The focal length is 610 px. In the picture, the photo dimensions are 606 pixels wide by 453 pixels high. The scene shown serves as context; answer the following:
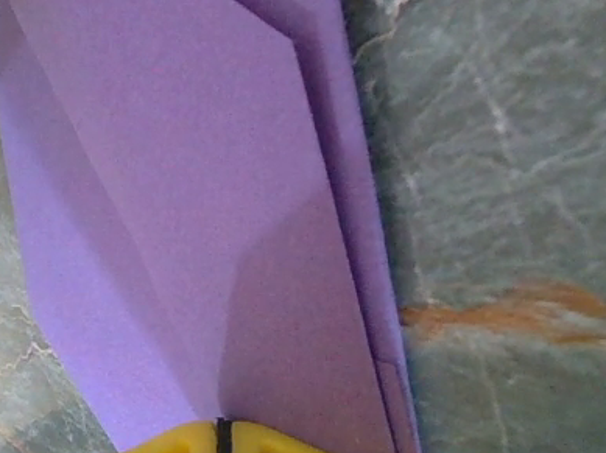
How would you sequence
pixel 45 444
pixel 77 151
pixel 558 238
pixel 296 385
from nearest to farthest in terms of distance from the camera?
pixel 558 238
pixel 296 385
pixel 77 151
pixel 45 444

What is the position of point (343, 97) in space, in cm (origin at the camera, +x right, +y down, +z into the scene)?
(0.4, -1.4, 6.4)

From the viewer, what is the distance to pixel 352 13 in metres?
0.064

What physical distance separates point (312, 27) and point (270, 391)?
0.154ft

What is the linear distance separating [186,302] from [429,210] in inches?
1.63

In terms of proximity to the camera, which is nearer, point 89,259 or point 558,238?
point 558,238

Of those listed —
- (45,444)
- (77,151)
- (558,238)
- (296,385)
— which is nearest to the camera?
(558,238)

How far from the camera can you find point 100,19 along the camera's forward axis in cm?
8.4

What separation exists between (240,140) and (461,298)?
0.030 metres

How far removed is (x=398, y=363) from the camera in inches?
2.72

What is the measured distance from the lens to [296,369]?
77mm

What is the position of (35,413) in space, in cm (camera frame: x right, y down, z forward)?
(-6.9, 4.9, 15.1)

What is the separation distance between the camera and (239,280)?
8.0cm

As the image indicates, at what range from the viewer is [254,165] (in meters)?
0.072

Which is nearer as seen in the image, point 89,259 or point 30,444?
point 89,259

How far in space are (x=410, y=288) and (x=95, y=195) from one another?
59 mm

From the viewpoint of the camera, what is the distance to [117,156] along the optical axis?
0.091 m

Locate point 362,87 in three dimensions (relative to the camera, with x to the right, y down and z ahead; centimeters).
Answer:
(0.6, -1.5, 6.6)

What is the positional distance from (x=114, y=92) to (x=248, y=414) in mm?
51

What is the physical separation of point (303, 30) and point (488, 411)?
44 millimetres

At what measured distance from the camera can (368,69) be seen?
65mm

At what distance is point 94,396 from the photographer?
12.2 cm

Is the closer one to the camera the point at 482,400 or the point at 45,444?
the point at 482,400
